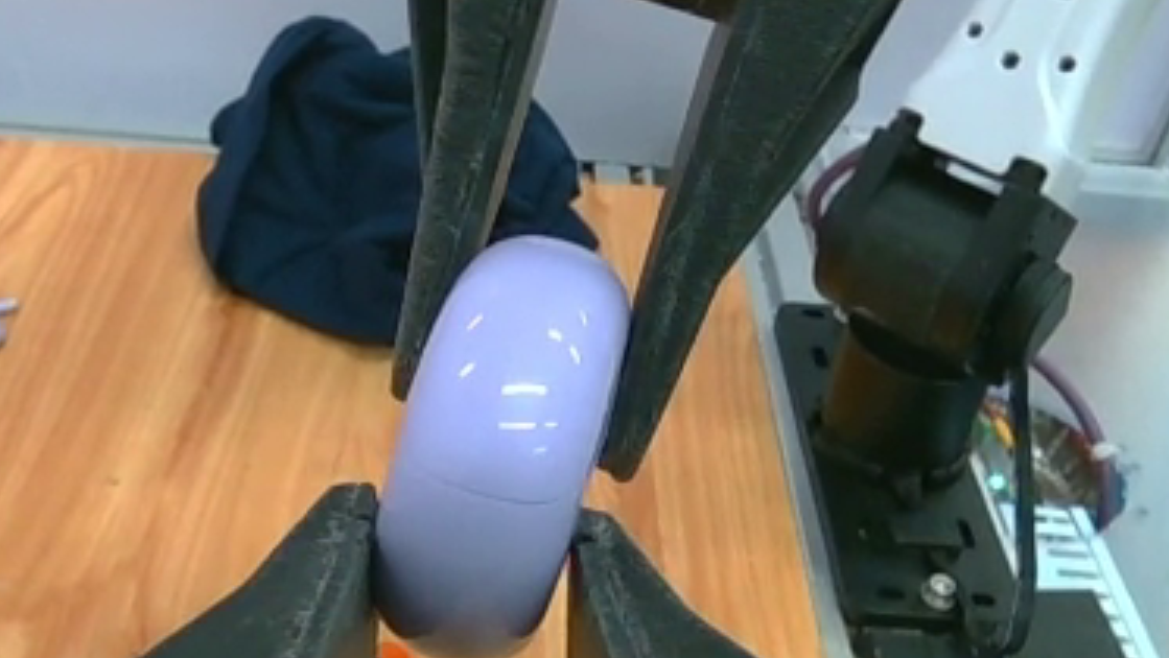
longest side of the pale purple earbud located at (515, 377): 4.6 cm
camera-to-pale purple earbud located at (515, 377) distance: 12.3 cm
breadth of the pale purple earbud located at (515, 377): 2.0 cm
